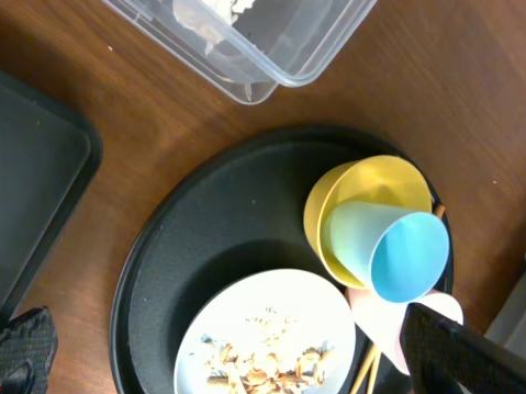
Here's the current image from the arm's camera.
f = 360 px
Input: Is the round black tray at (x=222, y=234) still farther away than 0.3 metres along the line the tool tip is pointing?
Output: no
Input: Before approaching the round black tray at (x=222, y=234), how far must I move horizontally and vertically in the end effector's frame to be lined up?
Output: 0.008 metres to the left / 0.097 metres down
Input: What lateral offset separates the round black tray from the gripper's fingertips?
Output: 0.008 metres to the left
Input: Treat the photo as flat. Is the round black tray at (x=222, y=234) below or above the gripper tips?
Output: above
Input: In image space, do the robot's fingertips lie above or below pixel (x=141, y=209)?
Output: below
